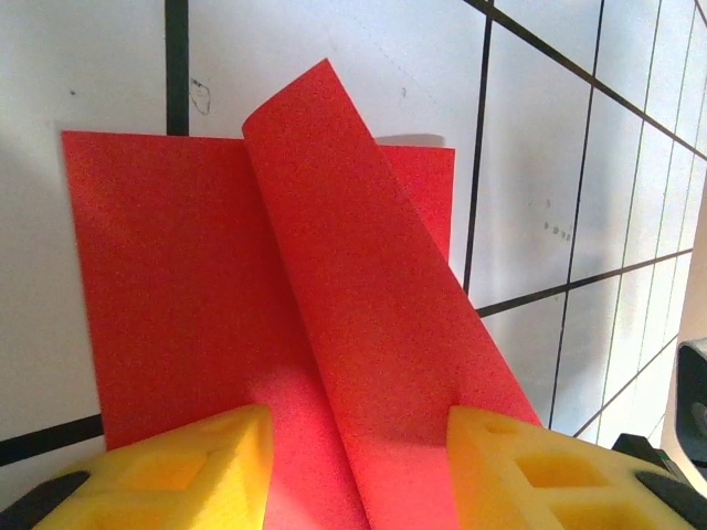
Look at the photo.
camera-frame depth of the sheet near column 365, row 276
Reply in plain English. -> Close to 8 cm.
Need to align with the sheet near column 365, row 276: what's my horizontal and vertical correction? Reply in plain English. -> About 0 cm right and 3 cm up.
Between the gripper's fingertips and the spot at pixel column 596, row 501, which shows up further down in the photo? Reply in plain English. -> The spot at pixel column 596, row 501 is further down in the photo.
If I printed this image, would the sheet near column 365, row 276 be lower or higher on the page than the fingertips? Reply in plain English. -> In the image, the sheet near column 365, row 276 appears higher than the fingertips.
